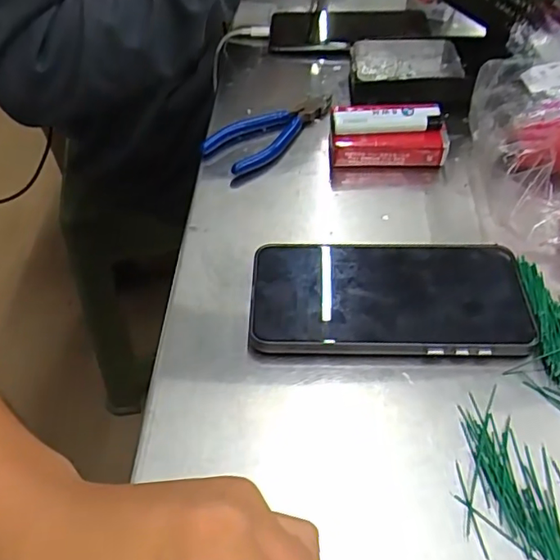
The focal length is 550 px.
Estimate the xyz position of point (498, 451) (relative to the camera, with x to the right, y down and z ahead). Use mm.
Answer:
(108, 85, 271)

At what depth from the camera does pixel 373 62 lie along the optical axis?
1.652ft

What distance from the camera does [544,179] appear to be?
34.6cm

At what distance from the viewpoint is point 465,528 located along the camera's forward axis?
0.251m

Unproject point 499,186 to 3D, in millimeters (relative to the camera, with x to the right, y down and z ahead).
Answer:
(142, -60, 352)

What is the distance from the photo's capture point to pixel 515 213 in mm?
348

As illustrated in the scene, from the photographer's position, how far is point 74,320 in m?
1.338

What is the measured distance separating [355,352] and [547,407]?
104 millimetres

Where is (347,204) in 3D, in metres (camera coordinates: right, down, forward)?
(0.050, -0.057, 0.408)

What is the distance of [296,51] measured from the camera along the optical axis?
52.1 cm

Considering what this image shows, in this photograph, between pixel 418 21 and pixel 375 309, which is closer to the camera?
pixel 375 309

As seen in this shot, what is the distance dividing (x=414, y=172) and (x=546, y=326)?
15.8 centimetres

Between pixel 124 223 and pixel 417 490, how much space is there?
602 millimetres

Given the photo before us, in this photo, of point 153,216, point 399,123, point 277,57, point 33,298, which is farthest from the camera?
point 33,298

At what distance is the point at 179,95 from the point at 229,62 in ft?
0.403

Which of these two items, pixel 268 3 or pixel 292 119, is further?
pixel 268 3

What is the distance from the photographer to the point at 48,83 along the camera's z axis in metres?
0.453

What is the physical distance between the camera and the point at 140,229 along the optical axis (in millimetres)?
767

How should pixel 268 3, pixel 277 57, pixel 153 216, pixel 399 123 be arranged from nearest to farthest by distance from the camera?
1. pixel 399 123
2. pixel 277 57
3. pixel 268 3
4. pixel 153 216

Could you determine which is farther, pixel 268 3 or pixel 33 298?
pixel 33 298

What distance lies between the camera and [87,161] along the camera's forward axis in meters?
0.727

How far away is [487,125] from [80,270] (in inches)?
44.73

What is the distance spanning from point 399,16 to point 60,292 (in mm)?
1081
